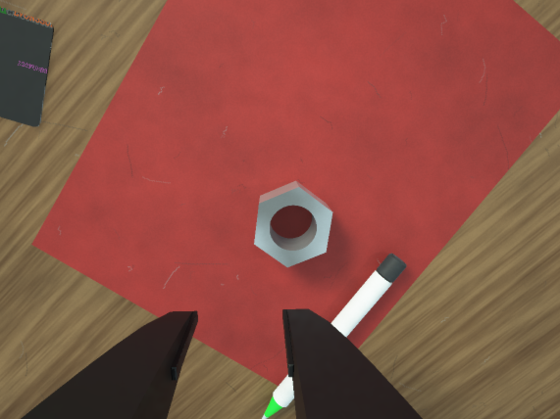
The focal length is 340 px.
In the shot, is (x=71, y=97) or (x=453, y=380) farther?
(x=453, y=380)

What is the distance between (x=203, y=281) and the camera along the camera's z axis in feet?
0.670

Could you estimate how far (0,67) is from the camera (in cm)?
17.2

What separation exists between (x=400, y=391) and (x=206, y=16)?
256 millimetres

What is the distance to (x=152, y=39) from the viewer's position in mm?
171

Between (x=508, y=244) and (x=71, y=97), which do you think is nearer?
(x=71, y=97)

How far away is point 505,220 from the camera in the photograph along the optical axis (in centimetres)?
20.1

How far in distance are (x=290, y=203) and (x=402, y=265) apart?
76 mm

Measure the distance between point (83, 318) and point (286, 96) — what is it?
182 mm

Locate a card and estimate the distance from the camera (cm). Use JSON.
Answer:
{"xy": [4, 61], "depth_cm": 17.1}

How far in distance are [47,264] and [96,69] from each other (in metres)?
0.117

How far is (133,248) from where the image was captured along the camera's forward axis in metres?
0.198

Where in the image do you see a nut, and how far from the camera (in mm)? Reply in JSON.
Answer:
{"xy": [302, 243], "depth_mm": 187}

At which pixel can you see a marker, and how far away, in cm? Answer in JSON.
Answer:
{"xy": [347, 319], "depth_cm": 20.1}

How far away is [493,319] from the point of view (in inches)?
8.54

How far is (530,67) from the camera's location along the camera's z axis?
0.591 ft

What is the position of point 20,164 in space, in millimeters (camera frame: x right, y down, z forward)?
(-144, -25, 185)

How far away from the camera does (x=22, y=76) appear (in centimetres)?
17.4

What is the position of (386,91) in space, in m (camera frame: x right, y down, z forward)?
(0.057, -0.063, 0.181)
